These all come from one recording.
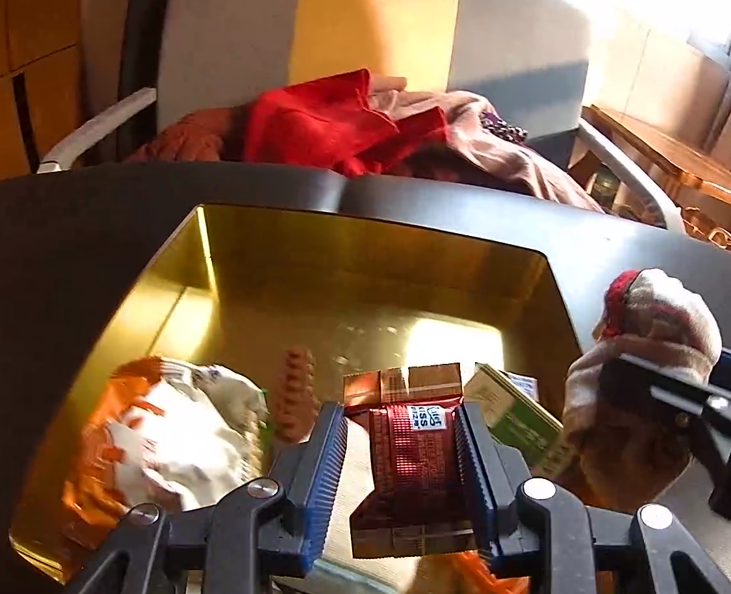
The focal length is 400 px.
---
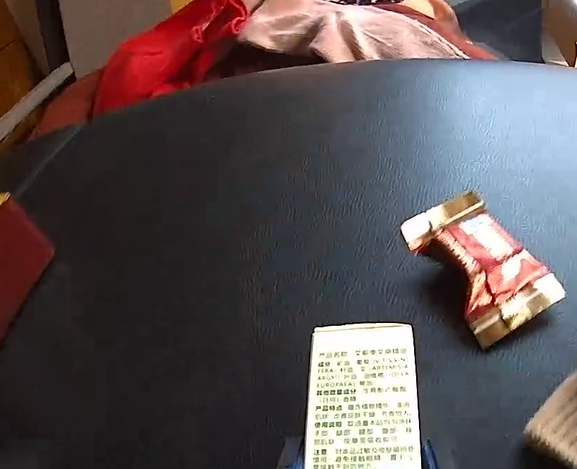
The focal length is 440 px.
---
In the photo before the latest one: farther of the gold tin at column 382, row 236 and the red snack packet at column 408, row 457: the gold tin
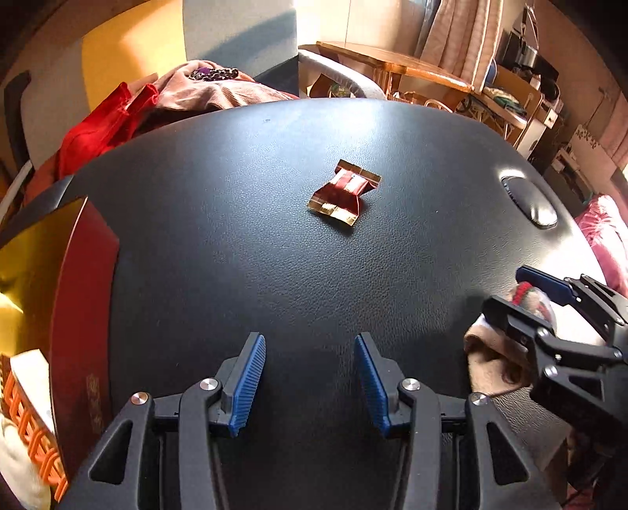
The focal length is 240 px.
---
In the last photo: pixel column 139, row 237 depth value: 6.4 inches
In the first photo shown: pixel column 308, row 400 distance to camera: 8.2 inches
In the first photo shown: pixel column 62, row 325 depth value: 10.5 inches
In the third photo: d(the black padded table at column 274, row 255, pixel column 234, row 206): 2.3 inches
